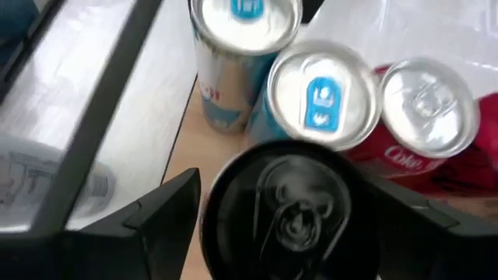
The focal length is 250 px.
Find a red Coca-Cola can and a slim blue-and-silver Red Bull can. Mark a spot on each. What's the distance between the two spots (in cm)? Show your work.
Red Coca-Cola can: at (424, 131), depth: about 12.5 cm
Slim blue-and-silver Red Bull can: at (244, 28), depth: about 11.5 cm
Offset in the image plane: about 10.2 cm
Depth offset = 12.5 - 11.5 = 1.0 cm
Total distance = sqrt(offset in the image plane^2 + depth offset^2) = sqrt(10.2^2 + 1.0^2) = 10.2 cm
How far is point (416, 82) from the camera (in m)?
0.13
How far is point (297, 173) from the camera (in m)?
0.08
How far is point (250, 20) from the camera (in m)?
0.12
